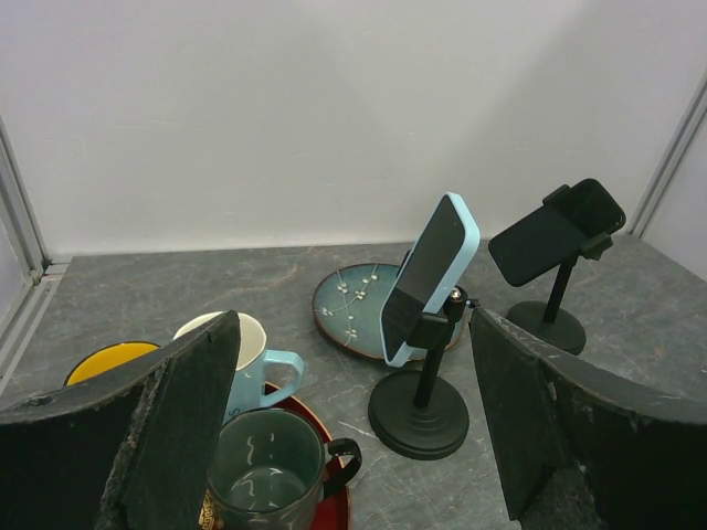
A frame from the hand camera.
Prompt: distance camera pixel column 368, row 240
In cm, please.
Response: 83.1 centimetres

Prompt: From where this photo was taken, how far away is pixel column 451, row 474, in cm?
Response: 43.1 centimetres

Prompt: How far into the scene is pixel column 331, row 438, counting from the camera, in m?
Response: 0.450 metres

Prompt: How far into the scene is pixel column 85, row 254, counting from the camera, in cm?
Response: 69.7 centimetres

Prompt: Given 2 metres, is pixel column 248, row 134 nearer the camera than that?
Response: yes

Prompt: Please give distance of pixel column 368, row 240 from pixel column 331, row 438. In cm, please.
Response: 44.7 centimetres

